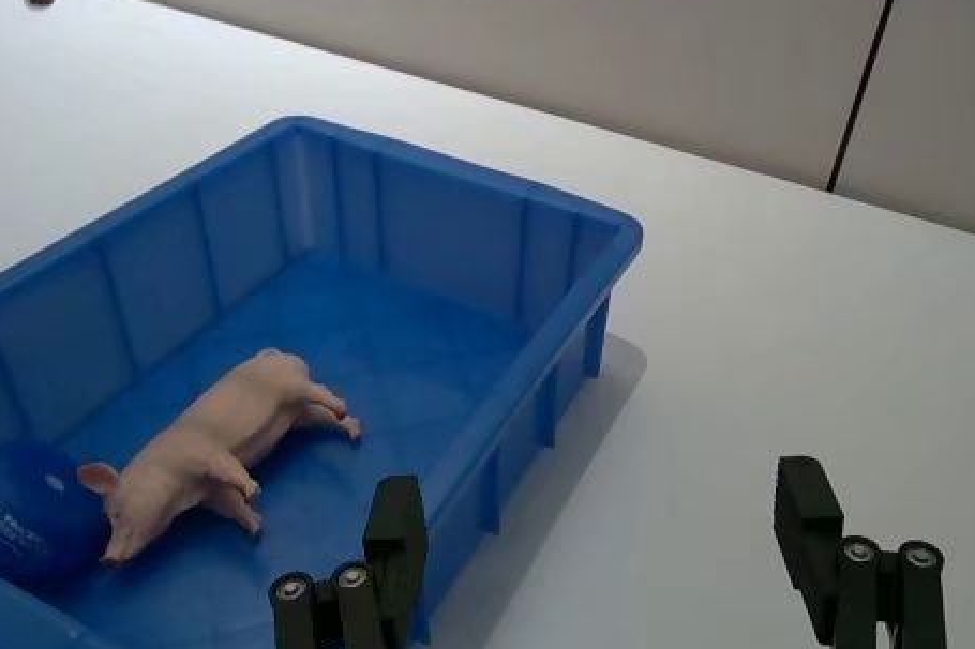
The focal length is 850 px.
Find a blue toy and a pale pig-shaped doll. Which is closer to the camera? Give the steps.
Blue toy: pixel (24, 519), depth ≈ 24.5 cm
Pale pig-shaped doll: pixel (200, 461), depth ≈ 27.7 cm
Depths: 24.5 < 27.7
Answer: blue toy
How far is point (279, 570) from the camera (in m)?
0.278
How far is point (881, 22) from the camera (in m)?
0.483
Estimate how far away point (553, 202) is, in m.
0.349
